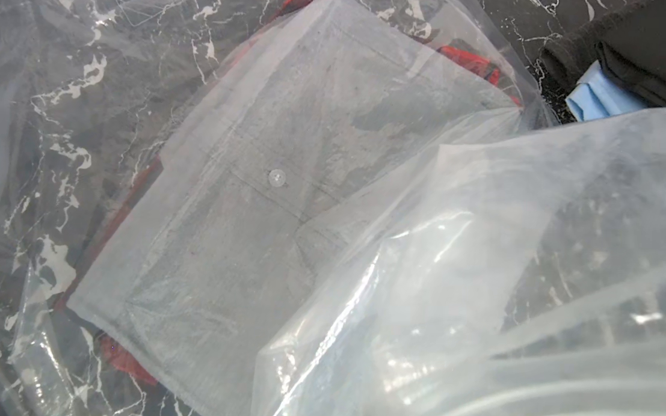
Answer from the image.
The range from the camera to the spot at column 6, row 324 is 0.232 m.
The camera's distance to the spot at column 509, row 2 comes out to 0.417 m.
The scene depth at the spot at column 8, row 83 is 0.282 m.
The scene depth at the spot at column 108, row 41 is 0.311 m.
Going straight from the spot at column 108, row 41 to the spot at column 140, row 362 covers 0.233 m.
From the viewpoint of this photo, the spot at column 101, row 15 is 0.318 m away.
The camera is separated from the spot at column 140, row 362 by 0.239 m.
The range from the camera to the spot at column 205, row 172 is 0.273 m.
